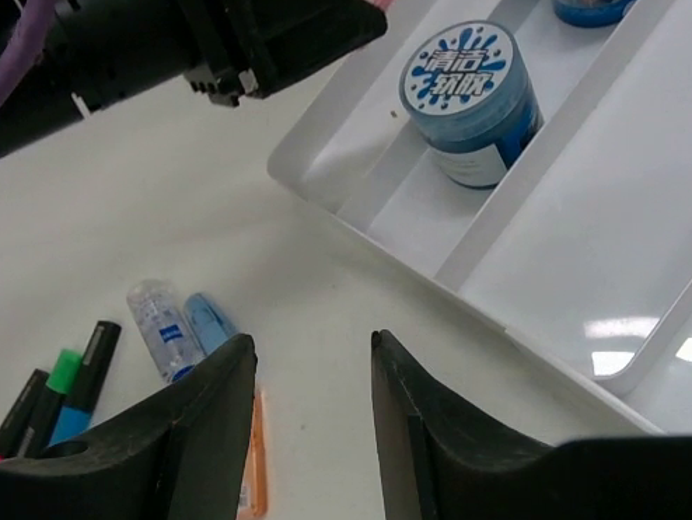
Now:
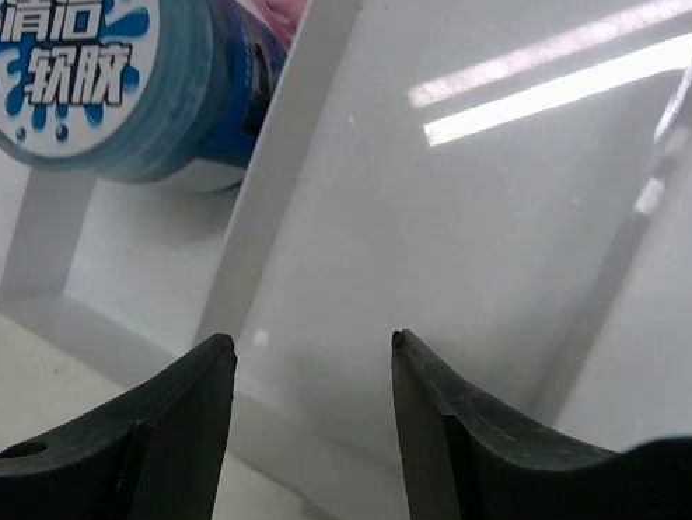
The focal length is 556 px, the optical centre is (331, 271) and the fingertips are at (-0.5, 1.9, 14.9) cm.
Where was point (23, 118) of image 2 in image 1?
[425, 99]
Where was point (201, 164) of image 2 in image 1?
[493, 150]
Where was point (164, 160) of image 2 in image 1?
[481, 135]
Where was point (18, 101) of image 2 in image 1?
[424, 93]
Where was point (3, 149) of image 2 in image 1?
[407, 111]
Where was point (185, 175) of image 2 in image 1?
[482, 155]
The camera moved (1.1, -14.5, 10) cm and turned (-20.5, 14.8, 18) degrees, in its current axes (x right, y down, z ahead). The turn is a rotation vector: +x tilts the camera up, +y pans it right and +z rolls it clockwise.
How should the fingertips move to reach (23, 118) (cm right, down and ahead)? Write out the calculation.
Same point in image 1: (425, 99)
Lens distortion: small
With the camera's turn undone = (425, 99) rotated by (20.5, -14.8, -18) degrees = (179, -159)
Disparity in y = -159 - 118 = -277 px
Pixels from centre = -159 - 271 = -430 px
Depth = (focal length · move down - pixels from centre · move ahead) / disparity = (556 · (-14.5) - (-430) · 10) / (-277) = (-8062 - (-4300)) / (-277) = -3762 / (-277) = 13.6 cm
Right of the camera ≈ -7.7 cm
Down from the camera ≈ -3.8 cm
From the fingertips = (right, down, depth) - fingertips = (-7.7, -3.8, 13.6) - (-0.5, 1.9, 14.9) = (-7.2, -5.7, -1.3) cm
Is that point where the fingertips would close? no
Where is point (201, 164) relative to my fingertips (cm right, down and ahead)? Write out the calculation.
Same point in image 1: (493, 150)
Lens distortion: small
With the camera's turn undone = (493, 150) rotated by (20.5, -14.8, -18) degrees = (275, -106)
Disparity in y = -106 - 164 = -270 px
Pixels from centre = -106 - 271 = -377 px
Depth = (focal length · move down - pixels from centre · move ahead) / disparity = (556 · (-14.5) - (-377) · 10) / (-270) = (-8062 - (-3770)) / (-270) = -4292 / (-270) = 15.9 cm
Right of the camera = (x - centre x) · depth / focal length = (201 - 331) · 15.9 / 556 = -3.7 cm
Down from the camera = (y - centre y) · depth / focal length = (164 - 271) · 15.9 / 556 = -3.1 cm
From the fingertips = (right, down, depth) - fingertips = (-3.7, -3.1, 15.9) - (-0.5, 1.9, 14.9) = (-3.2, -5.0, 1.0) cm
Is that point where the fingertips would close? no
